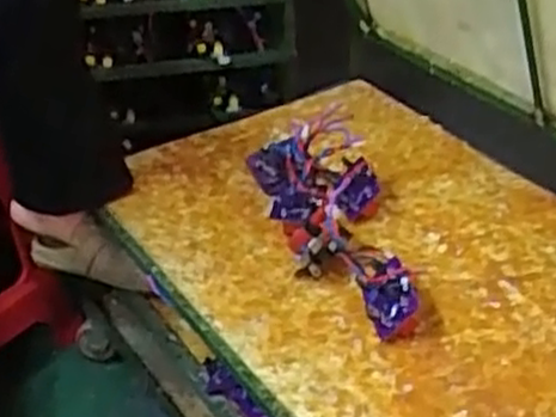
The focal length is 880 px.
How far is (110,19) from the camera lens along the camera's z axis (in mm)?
1694

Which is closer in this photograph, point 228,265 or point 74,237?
point 228,265

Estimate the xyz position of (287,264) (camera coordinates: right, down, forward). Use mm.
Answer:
(13, 72, 1134)

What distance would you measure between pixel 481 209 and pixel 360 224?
17.0cm

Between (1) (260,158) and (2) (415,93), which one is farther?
(2) (415,93)

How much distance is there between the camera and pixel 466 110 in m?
1.351

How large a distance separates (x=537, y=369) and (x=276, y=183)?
47.6 centimetres

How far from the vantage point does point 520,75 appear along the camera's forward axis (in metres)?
1.236

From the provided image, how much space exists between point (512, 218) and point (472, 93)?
22.9 cm

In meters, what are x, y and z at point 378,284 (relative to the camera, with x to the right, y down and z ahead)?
(0.119, 0.090, 1.040)

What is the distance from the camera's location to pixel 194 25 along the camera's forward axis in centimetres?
172.5

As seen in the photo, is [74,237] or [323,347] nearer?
[323,347]

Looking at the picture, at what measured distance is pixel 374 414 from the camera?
0.919 metres

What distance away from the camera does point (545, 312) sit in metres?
1.035

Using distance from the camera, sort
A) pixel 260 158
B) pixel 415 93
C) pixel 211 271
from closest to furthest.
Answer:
pixel 211 271 → pixel 260 158 → pixel 415 93

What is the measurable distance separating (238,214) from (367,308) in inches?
11.13

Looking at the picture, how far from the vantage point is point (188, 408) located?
1.273 m

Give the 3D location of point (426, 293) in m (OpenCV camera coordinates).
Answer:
(0.180, 0.103, 1.065)

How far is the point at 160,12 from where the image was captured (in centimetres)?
170.7

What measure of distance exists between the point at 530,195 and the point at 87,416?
2.491ft

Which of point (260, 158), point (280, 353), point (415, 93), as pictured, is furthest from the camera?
point (415, 93)

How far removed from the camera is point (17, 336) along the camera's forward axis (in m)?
1.468

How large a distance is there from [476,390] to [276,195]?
44.2cm
